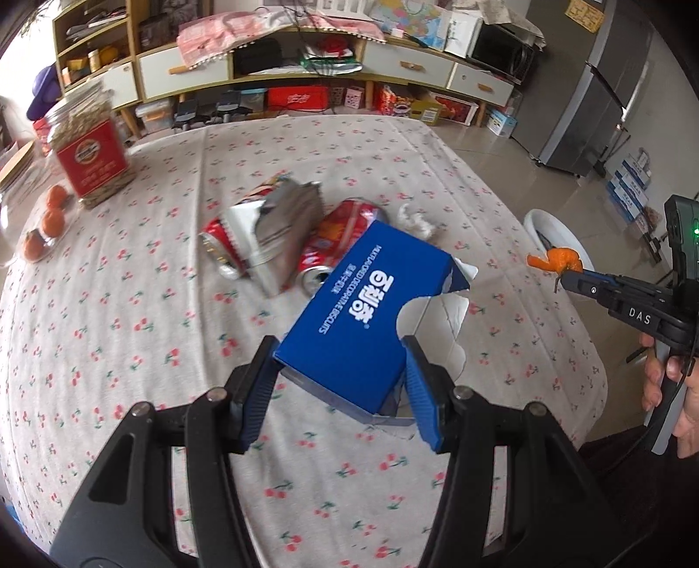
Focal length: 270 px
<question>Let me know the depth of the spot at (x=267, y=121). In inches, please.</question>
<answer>Approximately 14 inches.</answer>
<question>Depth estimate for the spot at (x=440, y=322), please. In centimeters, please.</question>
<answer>It's roughly 11 centimeters from the lens.</answer>
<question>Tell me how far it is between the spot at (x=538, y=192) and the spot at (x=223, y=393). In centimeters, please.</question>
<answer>150 centimeters or so.</answer>
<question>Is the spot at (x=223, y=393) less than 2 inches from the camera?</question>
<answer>nope</answer>
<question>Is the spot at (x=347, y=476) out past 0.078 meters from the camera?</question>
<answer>yep</answer>
